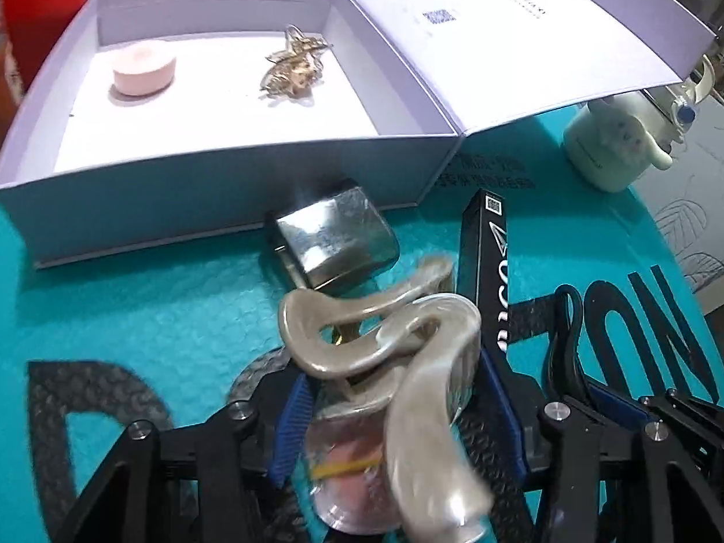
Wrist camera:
(1) If this photo were flipped left to right, which half would the pink round case at (x=143, y=68) appear in, left or right?
Solution: right
(2) To drop the pink round case at (x=143, y=68) out of the shot soonest, which way should the camera pan, right or left?
Solution: right
